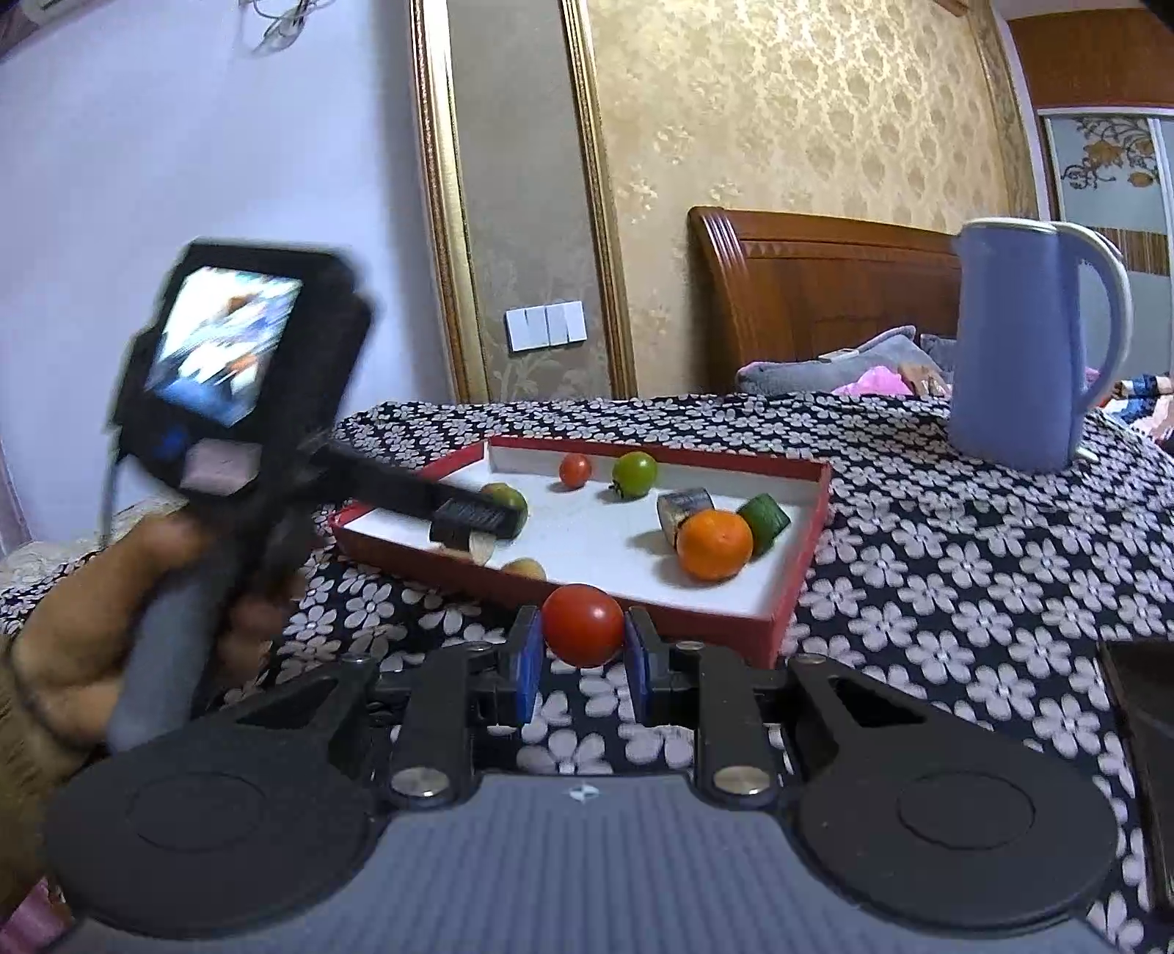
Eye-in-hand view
If the blue kettle and the green tomato located at (633, 475) swapped places, which way would the blue kettle have to move across the image, left or right? Answer in JSON. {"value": "left"}
Suppose a person claims the red tomato located at (580, 617) is closer to the lens than the blue kettle. Is that person right or wrong? Answer in JSON. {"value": "right"}
If the red tomato located at (580, 617) and the blue kettle traded places in a tray, with the blue kettle moving to where the red tomato located at (580, 617) is, which way in the image would the blue kettle move, right or left? Answer in JSON. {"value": "left"}
Suppose a leash fixed at the camera lets a toy go as far as the red tomato located at (580, 617) at most. Could the toy get to the blue kettle? Answer in JSON. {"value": "no"}
